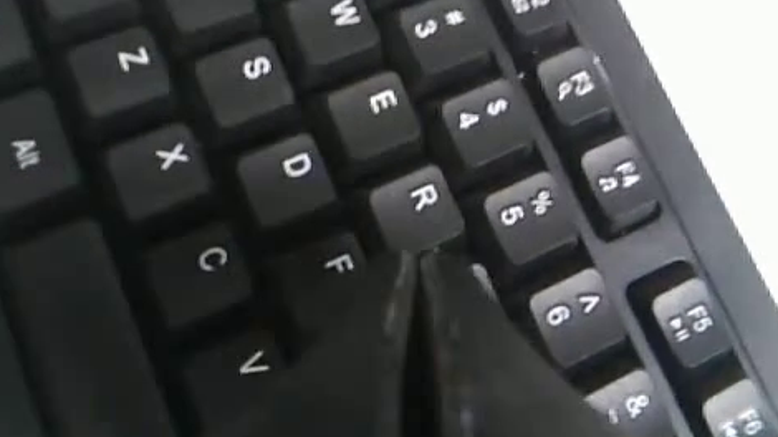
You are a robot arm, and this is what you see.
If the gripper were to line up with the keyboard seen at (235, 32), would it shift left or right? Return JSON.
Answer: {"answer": "left"}
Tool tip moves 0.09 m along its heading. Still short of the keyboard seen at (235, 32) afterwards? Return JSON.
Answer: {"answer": false}
